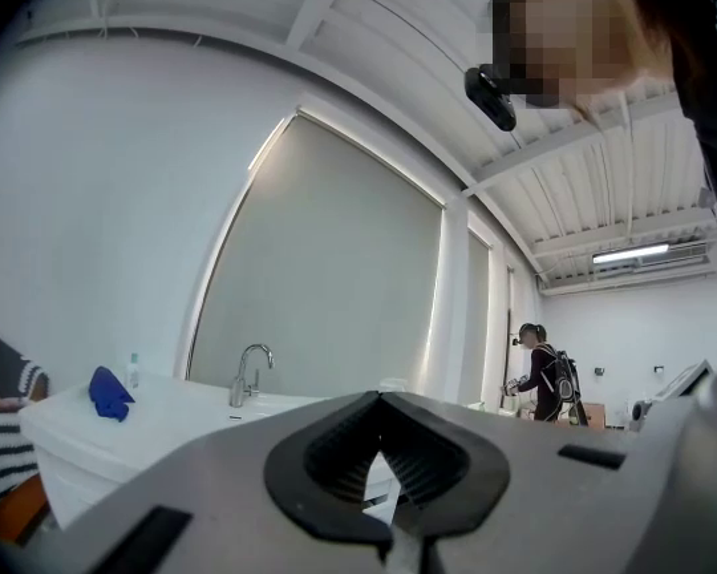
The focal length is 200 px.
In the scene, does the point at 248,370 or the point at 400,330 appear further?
the point at 400,330

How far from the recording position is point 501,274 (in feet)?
7.006

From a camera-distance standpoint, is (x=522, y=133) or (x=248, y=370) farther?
(x=522, y=133)

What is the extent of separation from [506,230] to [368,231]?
2.177 m

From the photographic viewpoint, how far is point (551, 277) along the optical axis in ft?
9.148

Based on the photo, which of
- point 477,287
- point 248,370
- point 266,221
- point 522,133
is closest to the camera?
point 248,370

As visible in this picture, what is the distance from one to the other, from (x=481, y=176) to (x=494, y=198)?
0.403 m

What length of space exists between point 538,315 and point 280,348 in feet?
13.101

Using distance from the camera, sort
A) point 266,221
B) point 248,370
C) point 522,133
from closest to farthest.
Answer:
1. point 248,370
2. point 266,221
3. point 522,133

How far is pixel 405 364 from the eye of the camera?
1.348 meters

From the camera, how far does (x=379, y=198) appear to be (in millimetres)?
1426

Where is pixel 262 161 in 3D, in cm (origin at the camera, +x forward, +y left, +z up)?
(102.2, 56.8, 72.9)

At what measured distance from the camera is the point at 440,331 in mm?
1498

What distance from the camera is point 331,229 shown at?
3.914 ft

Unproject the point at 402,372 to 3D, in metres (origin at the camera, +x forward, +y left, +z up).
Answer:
(1.326, -0.310, -0.611)

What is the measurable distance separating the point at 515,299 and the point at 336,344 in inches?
110.81

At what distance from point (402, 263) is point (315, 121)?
4.074 ft

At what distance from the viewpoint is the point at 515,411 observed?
1.973 m

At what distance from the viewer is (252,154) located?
84.4 centimetres

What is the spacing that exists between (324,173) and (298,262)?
63.7 cm

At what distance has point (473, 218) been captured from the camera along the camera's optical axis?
1914 mm

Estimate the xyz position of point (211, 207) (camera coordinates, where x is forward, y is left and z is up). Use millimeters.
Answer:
(727, 619, 334)

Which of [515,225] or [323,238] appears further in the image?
[515,225]
